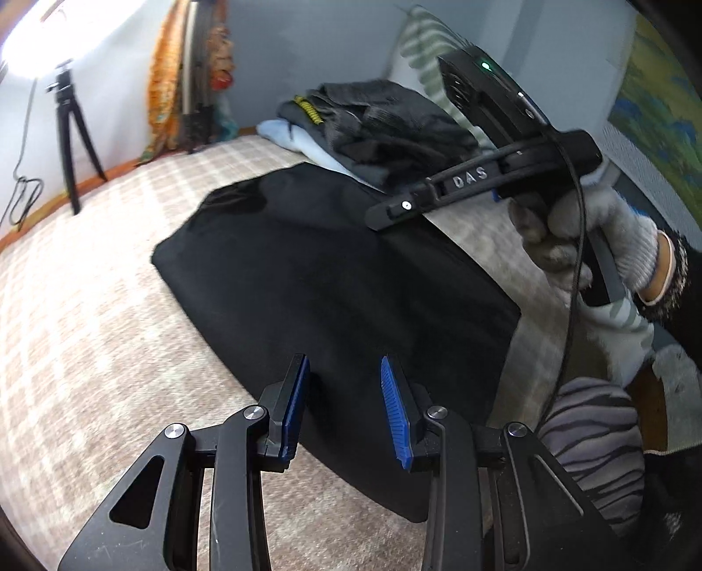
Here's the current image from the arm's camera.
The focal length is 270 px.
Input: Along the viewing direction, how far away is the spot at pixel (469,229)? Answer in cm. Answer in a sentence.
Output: Looking through the camera, the spot at pixel (469,229) is about 34.0cm away.
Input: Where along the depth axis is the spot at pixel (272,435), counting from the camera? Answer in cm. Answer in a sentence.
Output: In this image, the depth of the spot at pixel (272,435) is roughly 7.1cm.
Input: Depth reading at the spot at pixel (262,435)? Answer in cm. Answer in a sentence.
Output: The camera sees the spot at pixel (262,435) at a depth of 7.2cm.
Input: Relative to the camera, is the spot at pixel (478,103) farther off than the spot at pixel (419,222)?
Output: No
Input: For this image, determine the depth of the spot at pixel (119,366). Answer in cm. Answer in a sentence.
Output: Along the camera's viewing axis, the spot at pixel (119,366) is 13.4cm out.
